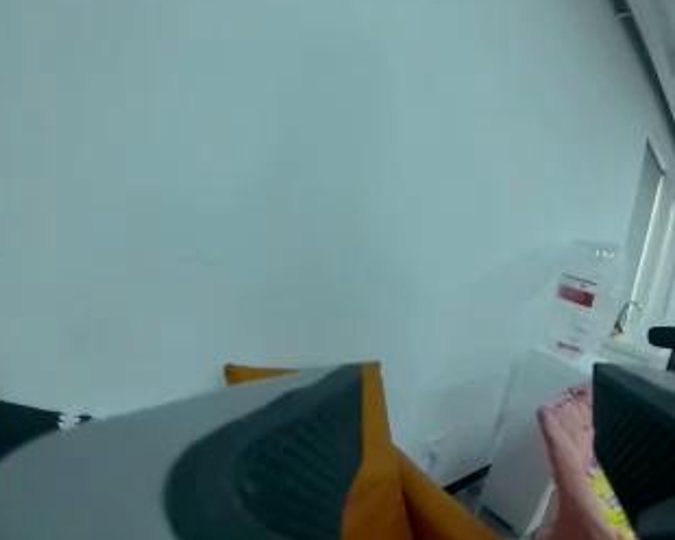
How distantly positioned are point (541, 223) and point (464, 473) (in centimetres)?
118.3

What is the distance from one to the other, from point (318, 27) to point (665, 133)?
3120 mm

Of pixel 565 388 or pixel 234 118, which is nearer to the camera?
pixel 234 118

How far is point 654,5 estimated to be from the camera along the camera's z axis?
890 millimetres

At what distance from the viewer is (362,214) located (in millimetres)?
805

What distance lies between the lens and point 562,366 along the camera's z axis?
1.007 meters

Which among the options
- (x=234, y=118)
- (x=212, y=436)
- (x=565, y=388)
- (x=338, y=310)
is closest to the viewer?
(x=212, y=436)

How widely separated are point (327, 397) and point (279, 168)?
677 millimetres

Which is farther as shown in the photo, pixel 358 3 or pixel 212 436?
pixel 358 3

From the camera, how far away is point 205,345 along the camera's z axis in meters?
0.733

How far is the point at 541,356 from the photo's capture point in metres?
1.097

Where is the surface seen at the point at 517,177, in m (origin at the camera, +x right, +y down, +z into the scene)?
(0.618, -0.324, 1.005)

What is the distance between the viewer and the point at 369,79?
71.0cm

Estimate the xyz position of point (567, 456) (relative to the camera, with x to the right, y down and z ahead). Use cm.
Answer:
(46.9, 45.6, 59.0)

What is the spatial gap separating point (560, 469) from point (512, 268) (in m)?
0.739

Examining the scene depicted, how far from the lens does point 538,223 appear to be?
1.129 meters

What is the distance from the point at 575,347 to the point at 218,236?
120.7 cm

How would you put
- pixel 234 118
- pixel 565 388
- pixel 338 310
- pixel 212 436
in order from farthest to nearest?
pixel 565 388, pixel 338 310, pixel 234 118, pixel 212 436

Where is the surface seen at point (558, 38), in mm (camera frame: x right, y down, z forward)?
(823, -951, 906)

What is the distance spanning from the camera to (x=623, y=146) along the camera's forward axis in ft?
4.424

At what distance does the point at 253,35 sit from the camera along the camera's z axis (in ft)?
1.944

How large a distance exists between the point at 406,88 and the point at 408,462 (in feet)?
3.271

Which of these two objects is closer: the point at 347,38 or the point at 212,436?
the point at 212,436
